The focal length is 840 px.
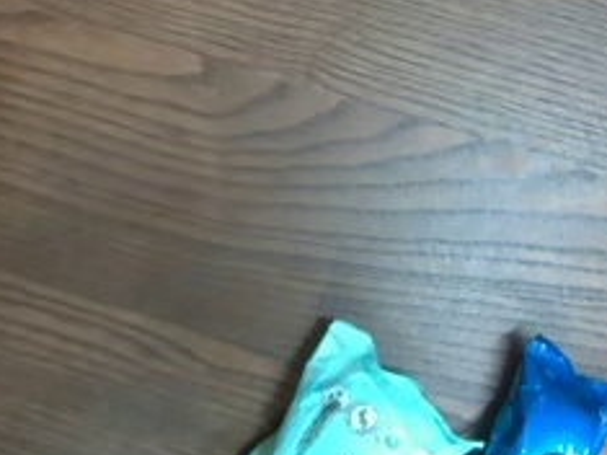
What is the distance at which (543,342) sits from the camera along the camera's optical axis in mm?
369

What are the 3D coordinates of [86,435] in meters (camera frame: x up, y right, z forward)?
(-0.098, -0.103, 0.392)

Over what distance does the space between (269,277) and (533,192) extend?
0.13 metres

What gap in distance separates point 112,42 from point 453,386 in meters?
0.23

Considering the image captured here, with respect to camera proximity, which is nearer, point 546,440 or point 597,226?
point 546,440

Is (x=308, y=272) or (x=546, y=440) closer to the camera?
(x=546, y=440)

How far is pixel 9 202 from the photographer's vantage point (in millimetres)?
391

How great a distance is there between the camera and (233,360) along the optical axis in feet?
1.28

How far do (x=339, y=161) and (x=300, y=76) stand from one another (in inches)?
1.71

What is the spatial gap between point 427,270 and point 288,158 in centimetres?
8.3

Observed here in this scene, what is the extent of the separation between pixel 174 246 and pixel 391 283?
0.336 feet

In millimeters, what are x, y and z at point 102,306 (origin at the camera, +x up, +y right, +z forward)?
(-37, -95, 392)

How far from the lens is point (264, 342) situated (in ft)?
1.28

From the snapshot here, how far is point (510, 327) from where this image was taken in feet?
1.28

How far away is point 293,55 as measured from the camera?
39.1 centimetres

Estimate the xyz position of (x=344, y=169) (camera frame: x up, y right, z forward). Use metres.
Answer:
(0.027, 0.019, 0.391)

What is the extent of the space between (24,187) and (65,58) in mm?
64

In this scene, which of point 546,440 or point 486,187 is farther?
point 486,187

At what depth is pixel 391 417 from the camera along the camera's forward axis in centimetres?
36.1

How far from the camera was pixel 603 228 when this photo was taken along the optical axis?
1.279 feet

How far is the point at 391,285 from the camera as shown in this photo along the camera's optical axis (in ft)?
1.28
